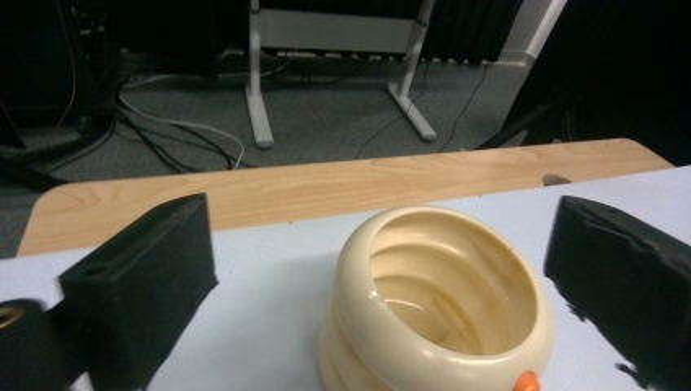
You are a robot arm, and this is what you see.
Prompt: Find the cup. Give the pixel, then the depth in cm.
Response: (440, 300), 22.8 centimeters

